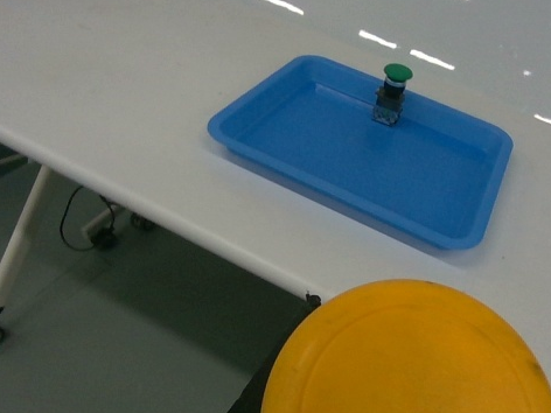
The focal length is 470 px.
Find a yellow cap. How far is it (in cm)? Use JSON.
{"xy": [404, 382], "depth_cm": 6.2}
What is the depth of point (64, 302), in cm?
116.9
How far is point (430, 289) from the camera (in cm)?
7.1
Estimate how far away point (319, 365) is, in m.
0.064
